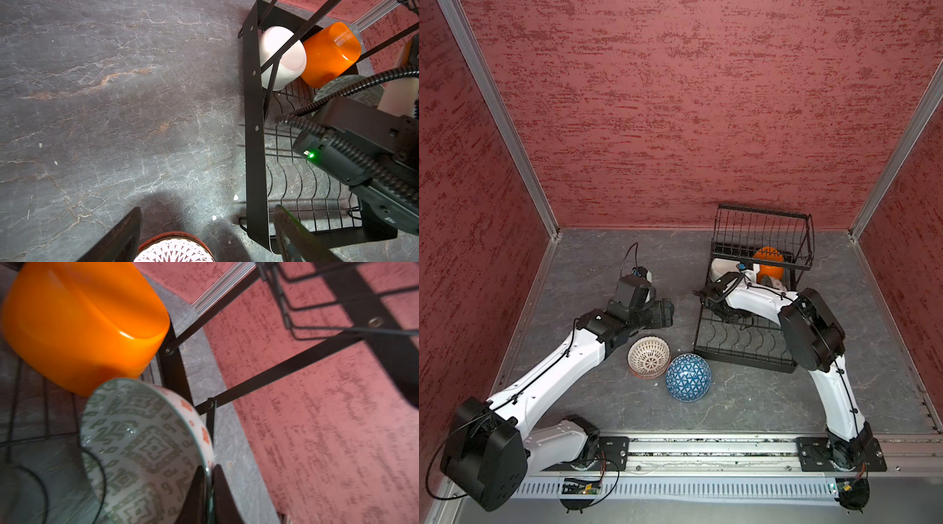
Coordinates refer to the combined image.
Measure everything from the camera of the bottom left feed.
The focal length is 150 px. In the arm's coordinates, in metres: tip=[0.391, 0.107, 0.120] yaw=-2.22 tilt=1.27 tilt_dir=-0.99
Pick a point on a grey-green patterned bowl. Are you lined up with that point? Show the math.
Grey-green patterned bowl: at (144, 443)
Where the gripper would land if lowered vertically: (140, 485)
Offset right in the picture ≈ -0.008 m (as if seen from straight overhead; perspective puts the point's pixel right of the landing spot)
Offset up in the picture ≈ 0.033 m
Picture right, in the arm's axes = (cos(yaw), sin(yaw)) = (cos(-2.22), sin(-2.22)) = (-0.605, -0.797)
Picture up, in the arm's axes = (-sin(yaw), cos(yaw)) = (0.797, -0.605)
Move = offset right · picture right + offset up · picture up = -0.008 · (-0.605, -0.797) + 0.033 · (0.797, -0.605) = (0.031, -0.014) m
New position = tip + move = (0.391, 0.107) + (0.031, -0.014) = (0.422, 0.093) m
Distance to move = √(0.031² + (-0.014)²) = 0.034 m
Lined up (within 0.02 m)? 0.034 ≥ 0.02, so no
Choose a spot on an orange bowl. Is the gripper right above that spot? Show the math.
Orange bowl: at (84, 324)
Where the gripper would land if lowered vertically: (140, 485)
Offset right in the picture ≈ -0.092 m
Offset up in the picture ≈ 0.075 m
Picture right, in the arm's axes = (cos(yaw), sin(yaw)) = (cos(-2.22), sin(-2.22)) = (-0.605, -0.797)
Picture up, in the arm's axes = (-sin(yaw), cos(yaw)) = (0.797, -0.605)
Move = offset right · picture right + offset up · picture up = -0.092 · (-0.605, -0.797) + 0.075 · (0.797, -0.605) = (0.115, 0.028) m
New position = tip + move = (0.391, 0.107) + (0.115, 0.028) = (0.506, 0.135) m
Distance to move = √(0.115² + 0.028²) = 0.118 m
Lined up (within 0.02 m)? 0.118 ≥ 0.02, so no
